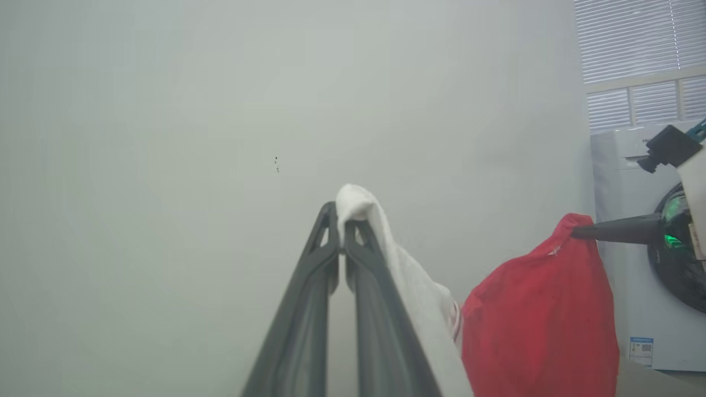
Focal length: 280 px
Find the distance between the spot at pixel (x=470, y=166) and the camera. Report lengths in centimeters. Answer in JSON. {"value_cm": 80.4}
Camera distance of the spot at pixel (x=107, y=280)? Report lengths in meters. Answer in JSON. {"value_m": 0.495}
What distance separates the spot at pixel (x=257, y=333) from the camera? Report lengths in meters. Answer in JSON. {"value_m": 0.581}
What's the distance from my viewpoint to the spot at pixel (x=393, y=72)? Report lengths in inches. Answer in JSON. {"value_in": 28.6}
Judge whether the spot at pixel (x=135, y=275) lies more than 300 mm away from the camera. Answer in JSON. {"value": true}
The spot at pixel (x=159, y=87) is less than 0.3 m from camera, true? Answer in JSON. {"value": false}
